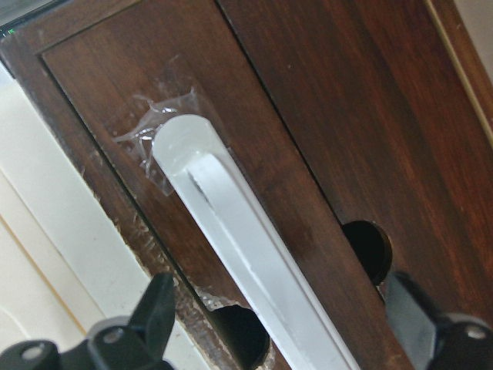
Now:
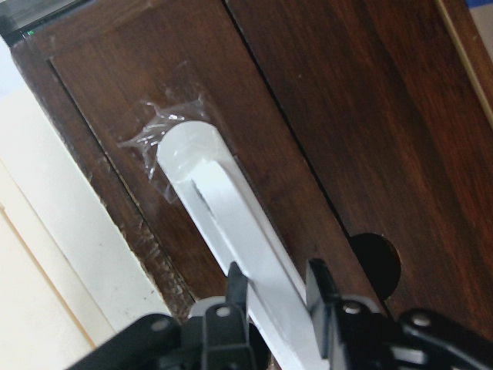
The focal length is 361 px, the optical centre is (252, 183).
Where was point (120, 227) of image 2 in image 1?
[114, 220]
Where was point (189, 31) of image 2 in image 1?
[179, 24]
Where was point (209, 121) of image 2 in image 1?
[202, 114]
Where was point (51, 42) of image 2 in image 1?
[40, 35]
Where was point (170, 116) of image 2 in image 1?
[164, 110]
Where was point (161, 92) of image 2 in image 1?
[154, 86]
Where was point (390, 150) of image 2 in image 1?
[379, 138]
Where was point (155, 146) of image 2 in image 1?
[150, 139]
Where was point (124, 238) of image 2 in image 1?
[118, 232]
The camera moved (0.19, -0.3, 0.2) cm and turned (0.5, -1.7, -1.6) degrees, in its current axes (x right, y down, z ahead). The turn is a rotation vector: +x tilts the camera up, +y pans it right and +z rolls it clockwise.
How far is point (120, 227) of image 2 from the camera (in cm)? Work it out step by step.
Match in image 1: (114, 220)
Lens distortion: small
With the camera's turn undone = (114, 220) rotated by (-0.5, 1.7, 1.6) degrees = (125, 219)
Parallax in y = 219 - 227 = -8 px, too small to triangulate
Estimated depth ≈ 16.3 cm
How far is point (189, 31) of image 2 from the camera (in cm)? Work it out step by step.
Match in image 1: (179, 24)
Lens distortion: small
With the camera's turn undone = (179, 24) rotated by (-0.5, 1.7, 1.6) degrees = (195, 27)
Parallax in x = 195 - 189 = 6 px, too small to triangulate
Estimated depth ≈ 16.2 cm
